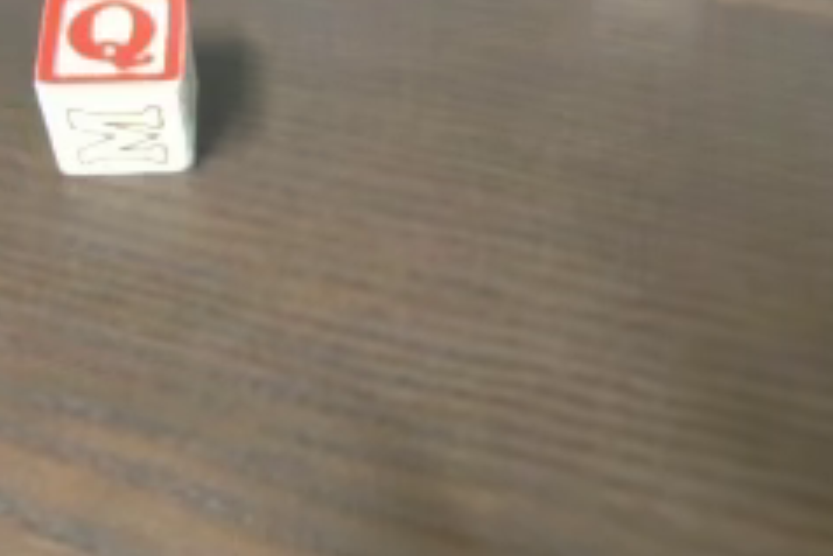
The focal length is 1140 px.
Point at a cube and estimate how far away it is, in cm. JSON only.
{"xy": [113, 78], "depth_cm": 23.4}
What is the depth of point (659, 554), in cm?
21.5
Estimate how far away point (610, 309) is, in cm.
24.6
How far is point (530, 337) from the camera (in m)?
0.241
